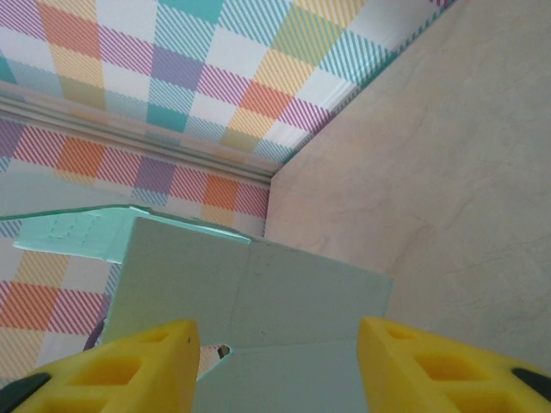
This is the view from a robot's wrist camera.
Q1. Tell me how far into the scene the spot at [529, 152] sits, measured from the camera. (Unit: centimeters)
A1. 27.7

Q2. distance camera the spot at [431, 182]
(Unit: centimeters)
A2. 37.1

Q3. Please give distance of the spot at [431, 182] from the spot at [71, 163]. (Unit: centimeters)
A3. 77.7

